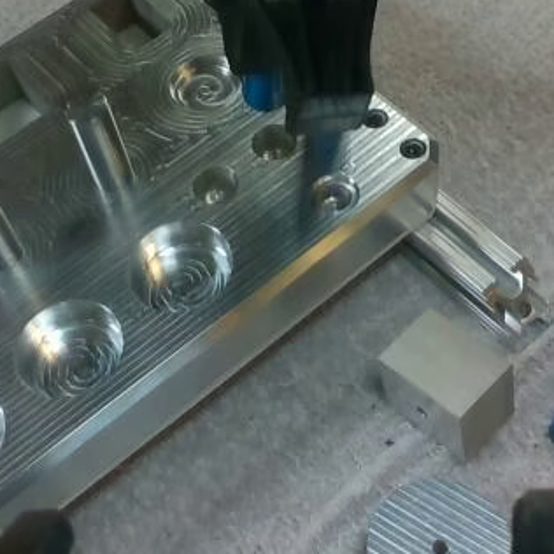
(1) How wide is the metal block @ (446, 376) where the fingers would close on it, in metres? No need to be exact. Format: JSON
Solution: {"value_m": 0.05}
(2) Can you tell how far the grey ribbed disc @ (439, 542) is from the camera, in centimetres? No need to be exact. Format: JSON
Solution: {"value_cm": 37}
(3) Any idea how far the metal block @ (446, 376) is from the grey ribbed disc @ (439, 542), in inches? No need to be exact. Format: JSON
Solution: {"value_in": 2}
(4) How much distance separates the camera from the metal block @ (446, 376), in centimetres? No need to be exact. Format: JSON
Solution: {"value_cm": 39}
